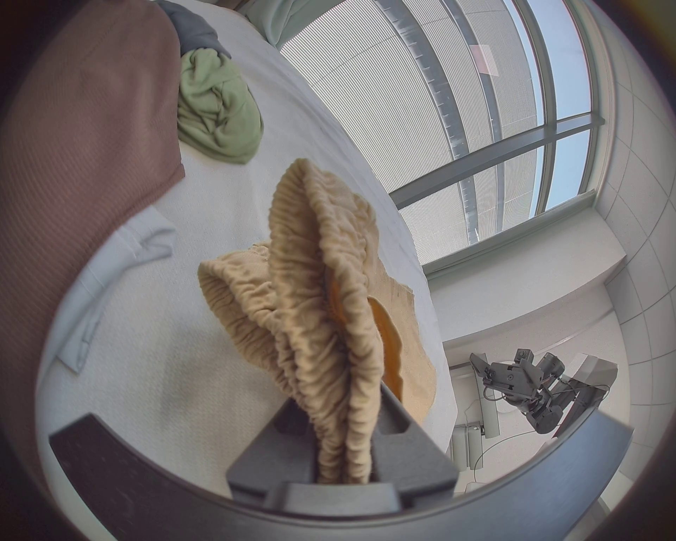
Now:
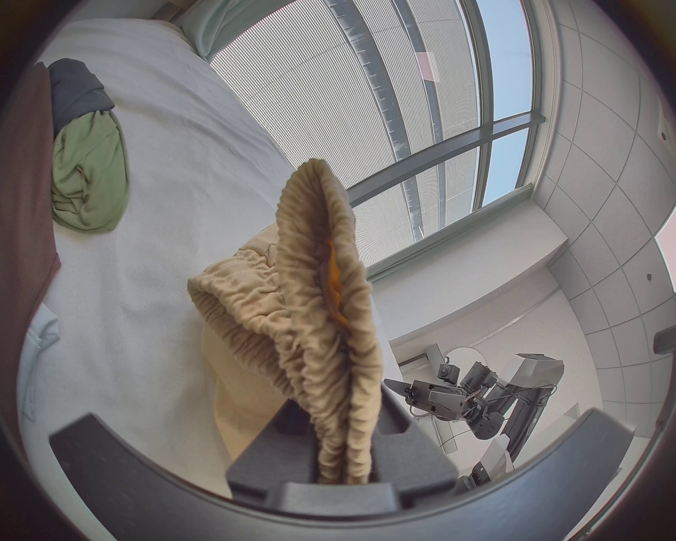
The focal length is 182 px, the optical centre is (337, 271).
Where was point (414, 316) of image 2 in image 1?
[464, 321]
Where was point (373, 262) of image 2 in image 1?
[428, 260]
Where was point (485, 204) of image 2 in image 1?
[547, 209]
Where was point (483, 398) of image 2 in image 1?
[548, 391]
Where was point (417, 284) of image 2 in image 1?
[471, 288]
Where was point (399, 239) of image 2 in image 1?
[456, 239]
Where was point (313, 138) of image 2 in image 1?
[378, 131]
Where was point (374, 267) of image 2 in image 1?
[430, 266]
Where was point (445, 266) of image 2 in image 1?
[501, 271]
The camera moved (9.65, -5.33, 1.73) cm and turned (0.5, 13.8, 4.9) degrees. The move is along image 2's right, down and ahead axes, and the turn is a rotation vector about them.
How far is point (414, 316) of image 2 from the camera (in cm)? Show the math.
In image 1: (464, 321)
Lens distortion: too large to triangulate
Estimated depth ≈ 189.6 cm
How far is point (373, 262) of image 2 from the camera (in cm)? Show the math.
In image 1: (428, 260)
Lens distortion: small
Without the rotation = (428, 260) rotated by (-0.5, -13.8, -4.9) degrees = (377, 257)
Shift in y = 257 - 262 = -5 px, too small to triangulate
Estimated depth ≈ 211.7 cm
